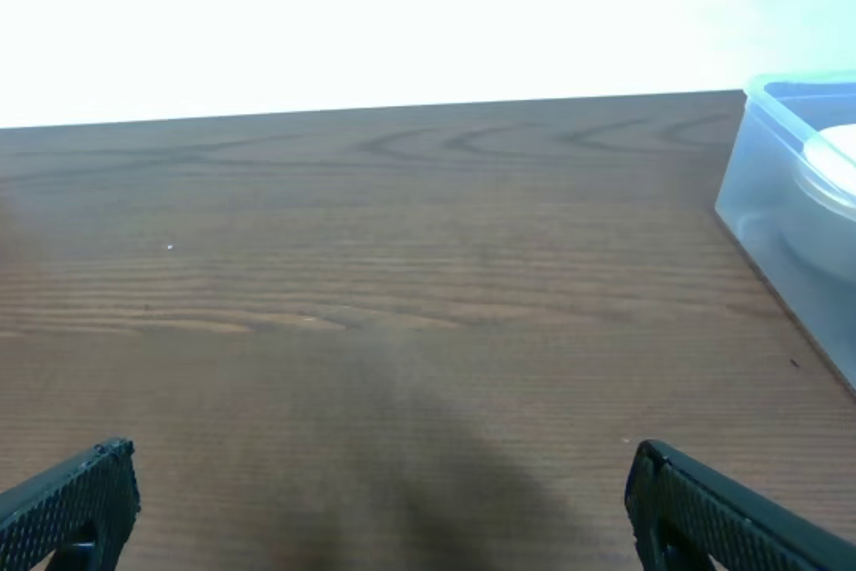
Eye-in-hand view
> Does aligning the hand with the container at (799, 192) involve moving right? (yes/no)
Yes
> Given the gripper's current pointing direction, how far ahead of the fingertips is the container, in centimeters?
20.9 cm
